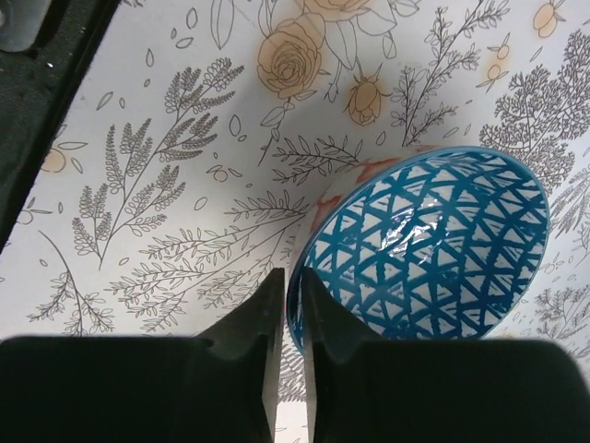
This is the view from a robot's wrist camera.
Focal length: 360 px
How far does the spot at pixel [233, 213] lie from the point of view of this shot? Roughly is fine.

176 millimeters

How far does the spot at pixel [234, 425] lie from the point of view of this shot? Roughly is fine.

63 millimeters

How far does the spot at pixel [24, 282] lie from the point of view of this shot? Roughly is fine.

166 millimeters

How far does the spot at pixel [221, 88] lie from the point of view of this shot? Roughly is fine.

147 millimeters

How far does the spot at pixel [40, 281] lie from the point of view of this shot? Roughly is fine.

168 millimeters

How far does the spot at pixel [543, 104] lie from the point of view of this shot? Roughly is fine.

190 millimeters

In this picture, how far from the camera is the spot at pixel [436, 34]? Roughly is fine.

158 millimeters

